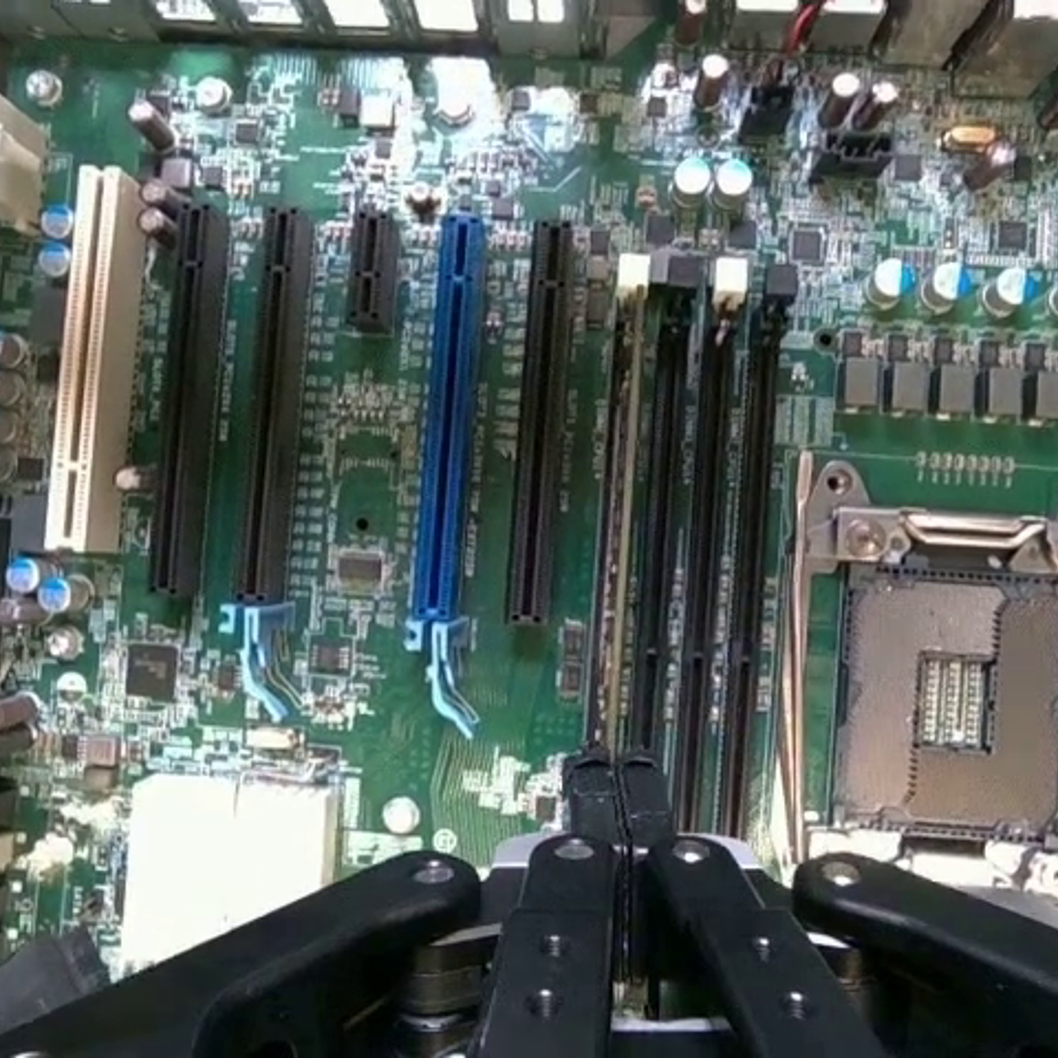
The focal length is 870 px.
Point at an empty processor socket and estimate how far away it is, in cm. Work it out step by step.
Position in the image: (951, 684)
Edge pixels: (949, 833), (968, 571)
Span in the image = √((968 - 949)² + (833 - 571)²) = 263 px
Physical span ≈ 5.7 cm
Distance = focal length · physical span / span in the image = 870 · 5.7 / 263 = 18.9 cm
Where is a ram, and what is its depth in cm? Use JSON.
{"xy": [613, 508], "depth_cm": 19.5}
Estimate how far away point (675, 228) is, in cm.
19.8
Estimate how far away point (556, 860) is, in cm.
10.8
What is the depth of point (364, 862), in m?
0.20
